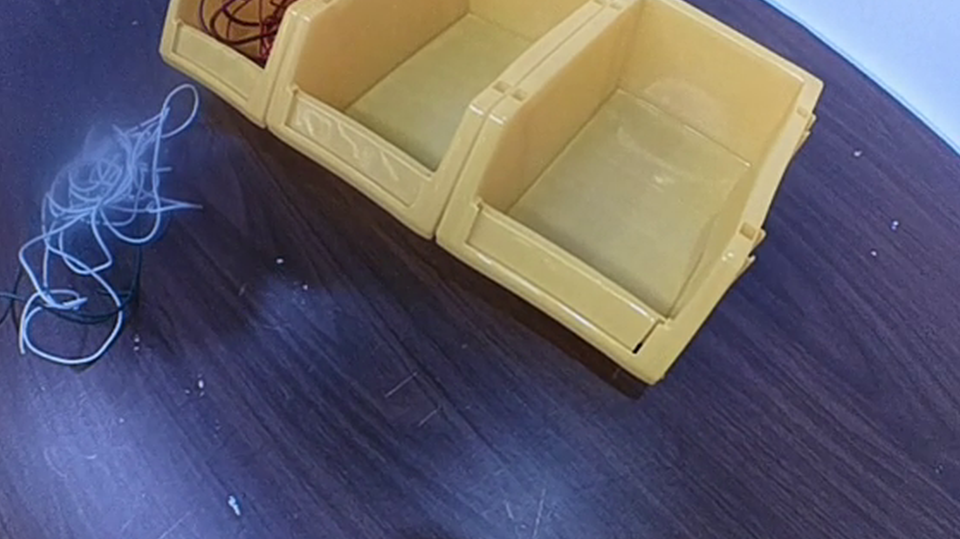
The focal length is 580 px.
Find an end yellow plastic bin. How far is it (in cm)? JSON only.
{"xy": [613, 194], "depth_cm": 32.0}
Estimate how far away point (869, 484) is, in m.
0.260
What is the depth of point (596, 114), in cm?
34.6
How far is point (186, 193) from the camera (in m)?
0.289
